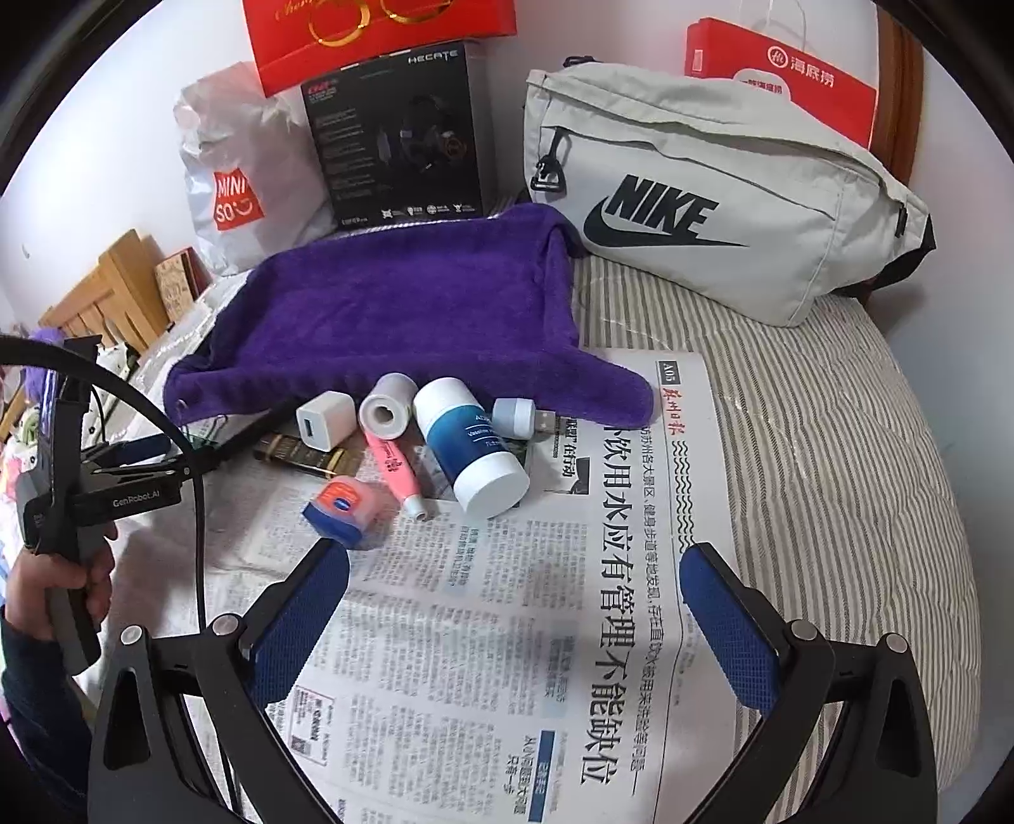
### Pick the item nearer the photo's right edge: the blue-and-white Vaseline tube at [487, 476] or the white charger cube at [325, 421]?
the blue-and-white Vaseline tube

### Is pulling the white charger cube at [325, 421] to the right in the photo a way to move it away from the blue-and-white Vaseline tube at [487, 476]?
no

